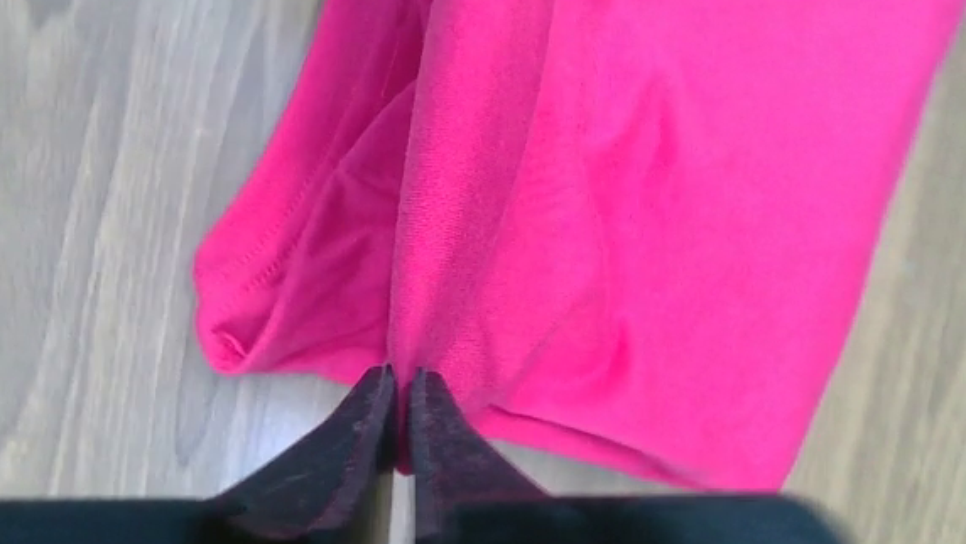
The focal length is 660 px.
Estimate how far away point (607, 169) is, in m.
0.22
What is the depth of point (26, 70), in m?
0.22
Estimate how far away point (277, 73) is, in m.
0.23
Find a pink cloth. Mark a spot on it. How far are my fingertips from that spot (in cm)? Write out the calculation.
Where the fingertips would meet: at (404, 380), depth ≈ 14.9 cm
Pink cloth: at (578, 171), depth ≈ 21.4 cm
Ahead = object depth - fingertip depth = 21.4 - 14.9 = 6.5 cm
Right of the fingertips ≈ 5.4 cm
Down from the fingertips ≈ -6.1 cm
Total distance = √(ahead² + right² + down²) = √(6.5² + 5.4² + (-6.1)²) = 10.4 cm
